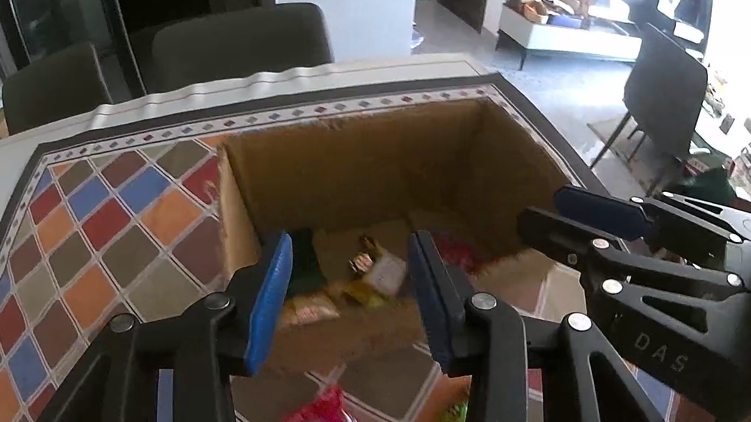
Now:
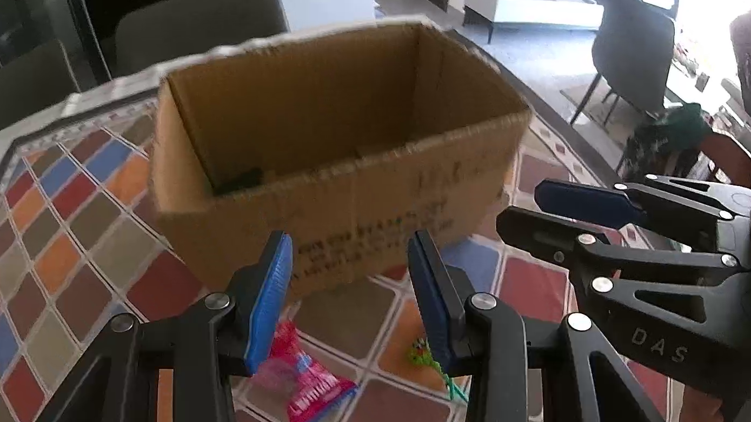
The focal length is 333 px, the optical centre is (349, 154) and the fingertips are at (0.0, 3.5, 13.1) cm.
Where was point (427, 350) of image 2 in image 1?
[461, 416]
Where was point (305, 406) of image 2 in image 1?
out of view
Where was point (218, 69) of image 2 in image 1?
[279, 137]
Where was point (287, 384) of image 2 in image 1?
out of view
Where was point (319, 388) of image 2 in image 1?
out of view
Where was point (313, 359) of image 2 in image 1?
[358, 421]
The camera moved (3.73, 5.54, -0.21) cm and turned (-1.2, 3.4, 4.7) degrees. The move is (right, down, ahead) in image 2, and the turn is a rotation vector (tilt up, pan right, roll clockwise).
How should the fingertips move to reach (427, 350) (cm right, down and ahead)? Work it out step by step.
Same point in image 1: (461, 416)
Lens distortion: too large to triangulate
Estimated depth ≈ 20.2 cm
Right of the camera ≈ 5.5 cm
Down from the camera ≈ 13.8 cm
From the fingertips = (right, down, depth) - fingertips = (5.5, 13.8, 20.2) - (0.0, 3.5, 13.1) = (5.5, 10.3, 7.1) cm
Is that point where the fingertips would close? no
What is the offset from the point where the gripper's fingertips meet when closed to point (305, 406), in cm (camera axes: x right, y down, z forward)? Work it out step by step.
Same point in image 1: out of view, so can't triangulate
Estimated depth ≈ 17.4 cm
Right of the camera ≈ -3.0 cm
Down from the camera ≈ 16.7 cm
From the fingertips = (right, down, depth) - fingertips = (-3.0, 16.7, 17.4) - (0.0, 3.5, 13.1) = (-3.0, 13.2, 4.3) cm
Is that point where the fingertips would close? no
